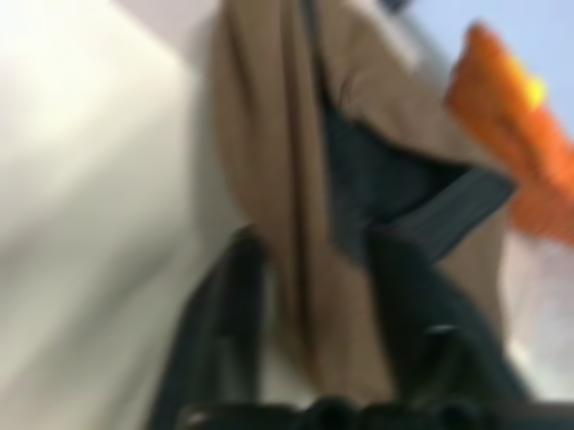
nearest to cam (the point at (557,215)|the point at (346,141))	The point at (346,141)
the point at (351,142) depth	20cm
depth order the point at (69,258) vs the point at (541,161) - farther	The point at (541,161)
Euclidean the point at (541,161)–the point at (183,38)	29cm
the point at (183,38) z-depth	15cm
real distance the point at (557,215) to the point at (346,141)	24cm
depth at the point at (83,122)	11cm
